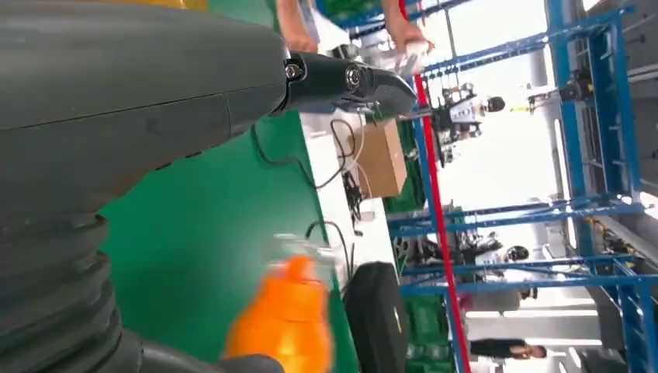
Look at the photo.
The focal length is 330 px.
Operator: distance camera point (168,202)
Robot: 13.8 inches
